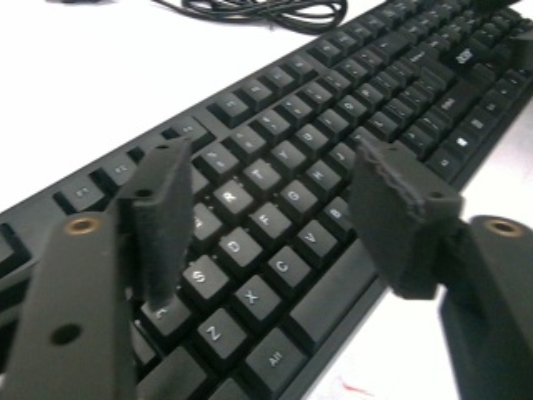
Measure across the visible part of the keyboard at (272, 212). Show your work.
Actual size: about 13.4 cm
Edges: (209, 98), (345, 342)
Size in pixels = sqrt((345 - 209)^2 + (342 - 98)^2) = 279 px
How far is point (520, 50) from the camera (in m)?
0.210
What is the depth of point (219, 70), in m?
0.235
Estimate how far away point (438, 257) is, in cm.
8.1
